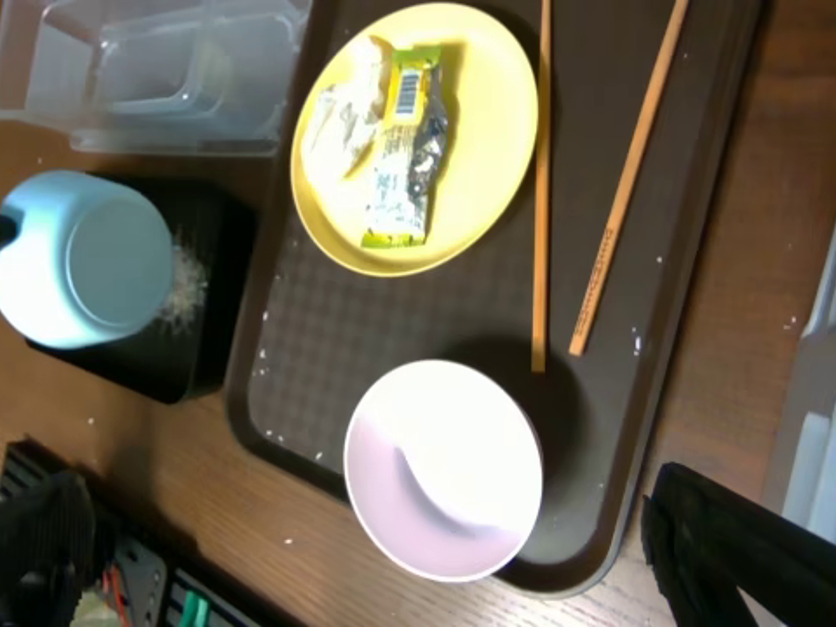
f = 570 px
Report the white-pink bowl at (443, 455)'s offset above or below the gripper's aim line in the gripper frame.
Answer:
down 6.1 in
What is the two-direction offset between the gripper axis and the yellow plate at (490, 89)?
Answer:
right 3.2 in, up 2.0 in
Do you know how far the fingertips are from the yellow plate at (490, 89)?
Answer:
about 12.7 in
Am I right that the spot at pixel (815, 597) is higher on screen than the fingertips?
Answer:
no
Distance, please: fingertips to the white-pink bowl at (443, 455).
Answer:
about 10.5 in
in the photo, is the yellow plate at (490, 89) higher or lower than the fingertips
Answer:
higher
